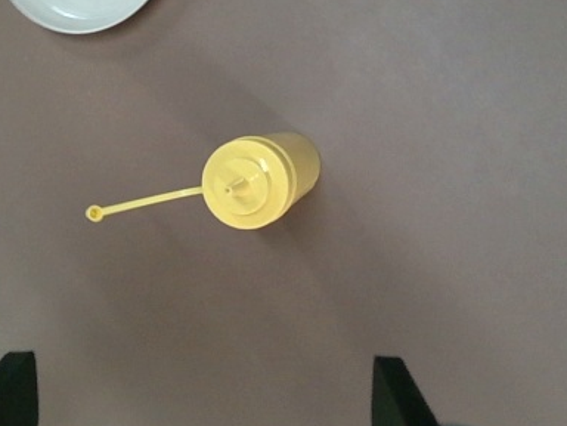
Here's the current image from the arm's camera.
Relative to the camera, the spot at pixel <231, 172> sits at a depth of 38 cm.
From where the picture was taken, the spot at pixel <301, 309> is about 56 cm away.
The spot at pixel <412, 24> has a depth from the camera of 50 cm.
In camera coordinates, the spot at pixel <42, 43> has a depth of 57 cm.
The distance between the camera and the spot at pixel <563, 237> comes out to 51 cm.
The estimated distance from the spot at pixel <301, 309> to the spot at pixel <412, 24> is 28 cm.
Seen from the camera, the spot at pixel <118, 232> lies at a depth of 58 cm.
As far as I can tell, the spot at pixel <384, 240> is 54 cm from the camera.
